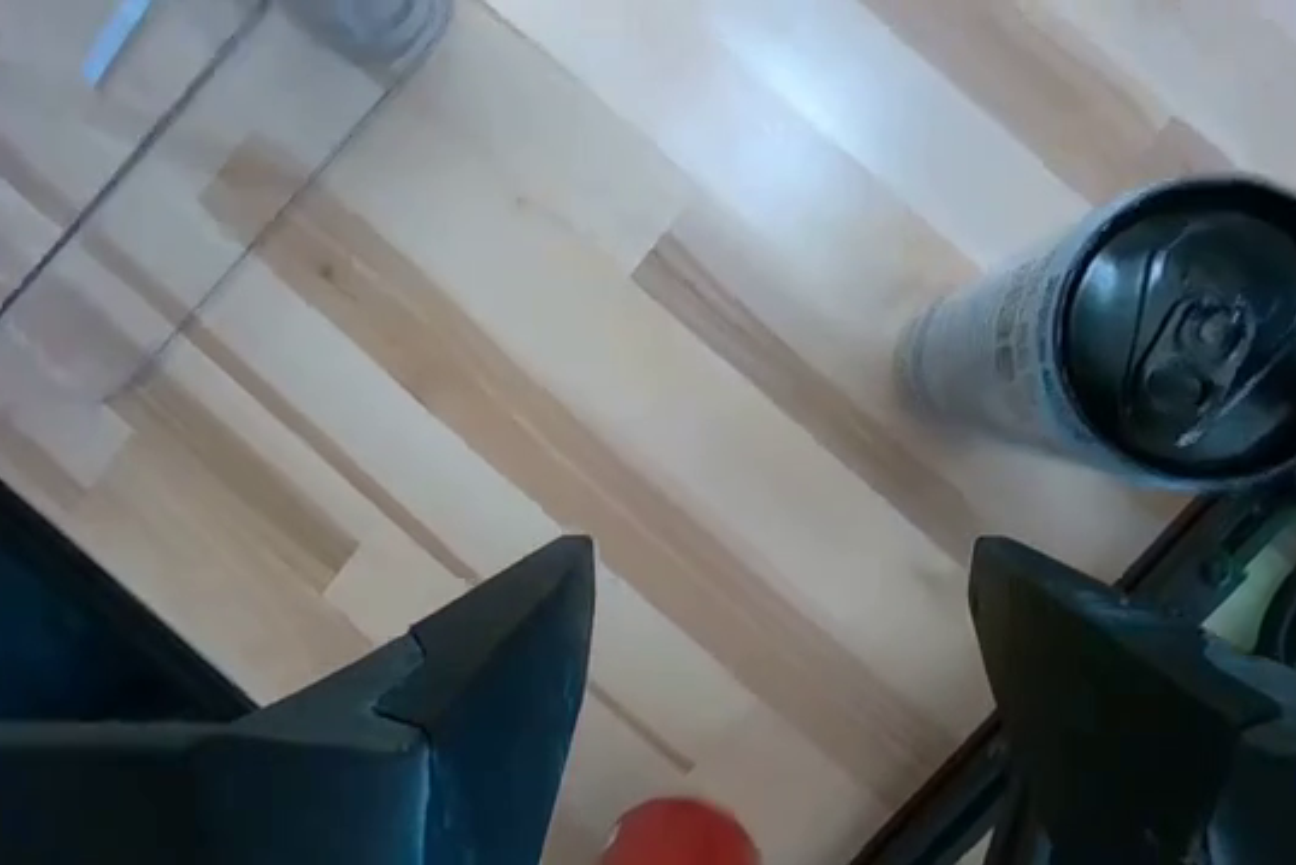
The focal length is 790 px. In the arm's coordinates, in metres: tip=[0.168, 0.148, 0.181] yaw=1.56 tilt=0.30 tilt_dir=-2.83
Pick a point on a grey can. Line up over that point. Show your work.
Grey can: at (1155, 326)
Where the gripper would land: (787, 448)
Gap right in the picture: about 0.065 m
Gap up in the picture: about 0.036 m
Picture right, in the arm's axes = (cos(yaw), sin(yaw)) = (cos(1.56), sin(1.56)) = (0.011, 1.000)
Picture up, in the arm's axes = (-sin(yaw), cos(yaw)) = (-1.000, 0.011)
Move = gap right * picture right + gap up * picture up = 0.065 * (0.011, 1.000) + 0.036 * (-1.000, 0.011) = (-0.035, 0.065) m
New position = tip + move = (0.168, 0.148) + (-0.035, 0.065) = (0.133, 0.213) m
Distance to move = sqrt((-0.035)^2 + 0.065^2) = 0.074 m
Lined up already (within 0.02 m)? 0.074 >= 0.02, so no
